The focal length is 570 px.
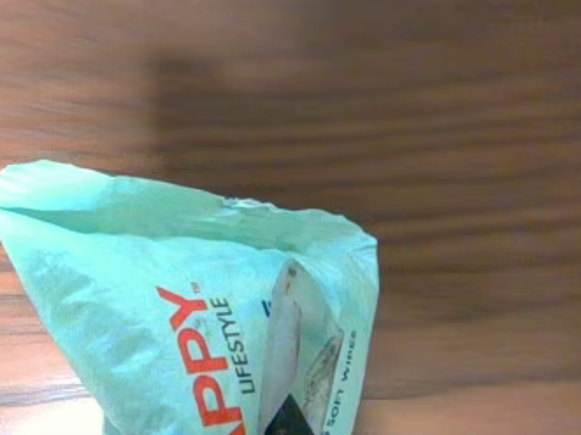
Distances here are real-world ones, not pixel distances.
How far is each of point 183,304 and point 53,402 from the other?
0.194 ft

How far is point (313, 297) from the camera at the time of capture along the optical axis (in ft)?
0.36

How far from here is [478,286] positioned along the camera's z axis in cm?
14.2

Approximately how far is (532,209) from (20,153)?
0.12 m

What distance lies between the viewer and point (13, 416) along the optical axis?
0.12m

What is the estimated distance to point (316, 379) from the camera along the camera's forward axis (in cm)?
11.2

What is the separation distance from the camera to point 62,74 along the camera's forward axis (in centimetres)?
12.7

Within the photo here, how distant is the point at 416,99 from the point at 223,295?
0.08 m

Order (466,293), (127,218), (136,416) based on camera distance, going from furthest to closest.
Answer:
(466,293) > (127,218) > (136,416)

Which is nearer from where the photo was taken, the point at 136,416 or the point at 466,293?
the point at 136,416

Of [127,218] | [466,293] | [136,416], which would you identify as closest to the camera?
[136,416]

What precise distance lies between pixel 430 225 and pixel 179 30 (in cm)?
7.5

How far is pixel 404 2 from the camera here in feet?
0.47

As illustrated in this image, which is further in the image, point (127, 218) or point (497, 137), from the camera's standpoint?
point (497, 137)

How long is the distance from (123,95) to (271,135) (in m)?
0.04

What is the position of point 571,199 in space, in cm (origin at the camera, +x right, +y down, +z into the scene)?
(6.6, -0.4, 14.7)

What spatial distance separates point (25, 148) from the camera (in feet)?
0.41

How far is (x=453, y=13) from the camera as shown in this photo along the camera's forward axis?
144 millimetres

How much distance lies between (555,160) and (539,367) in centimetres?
4.9

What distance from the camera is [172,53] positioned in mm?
132

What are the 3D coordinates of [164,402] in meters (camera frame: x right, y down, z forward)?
(-0.017, 0.025, 0.075)

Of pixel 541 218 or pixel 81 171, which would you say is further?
pixel 541 218

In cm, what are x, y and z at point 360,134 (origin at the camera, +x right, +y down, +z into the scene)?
(1.6, -1.9, 13.9)
